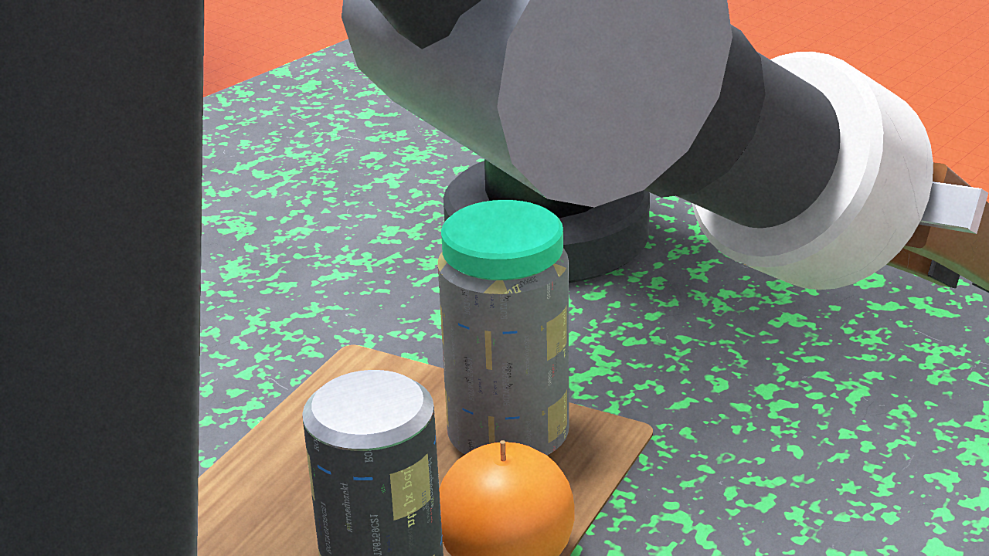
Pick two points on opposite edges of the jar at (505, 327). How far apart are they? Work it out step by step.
Actual size ≈ 6.4 cm
Opposite edges: (441, 328), (568, 327)
Apparent size = √((568 - 441)² + (328 - 327)²) = 127 px
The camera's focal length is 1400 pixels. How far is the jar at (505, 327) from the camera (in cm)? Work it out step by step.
Distance from the camera = focal length · actual size / apparent size = 1400 · 6.4 / 127 = 70.6 cm
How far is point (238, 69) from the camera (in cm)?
321.1
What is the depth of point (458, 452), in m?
0.75
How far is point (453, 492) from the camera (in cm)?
64.2
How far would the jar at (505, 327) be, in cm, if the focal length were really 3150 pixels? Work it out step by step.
Distance from the camera = focal length · actual size / apparent size = 3150 · 6.4 / 127 = 158.7 cm
